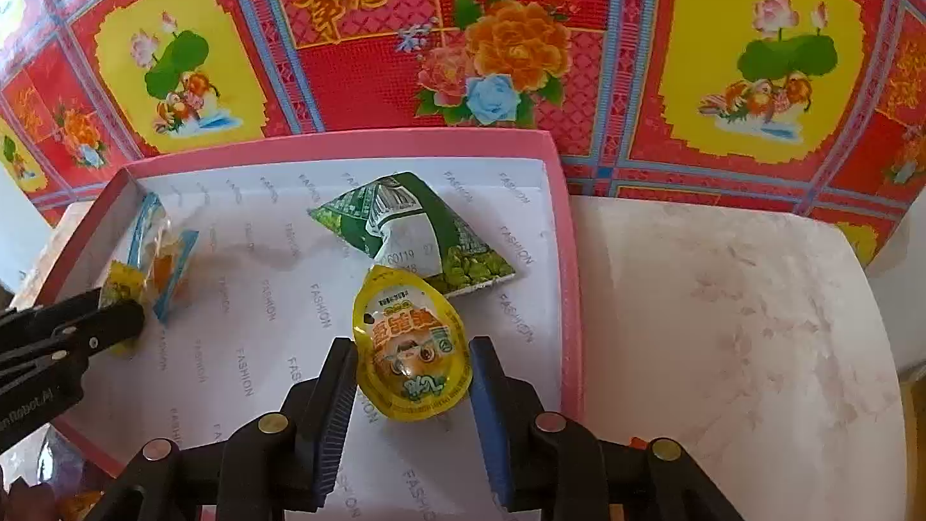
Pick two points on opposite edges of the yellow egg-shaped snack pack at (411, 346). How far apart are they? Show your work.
Actual size ≈ 4.7 cm
Opposite edges: (405, 271), (418, 420)
Apparent size = √((418 − 405)² + (420 − 271)²) = 150 px
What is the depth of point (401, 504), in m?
0.11
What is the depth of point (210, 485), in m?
0.06
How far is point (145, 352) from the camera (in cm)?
15.9
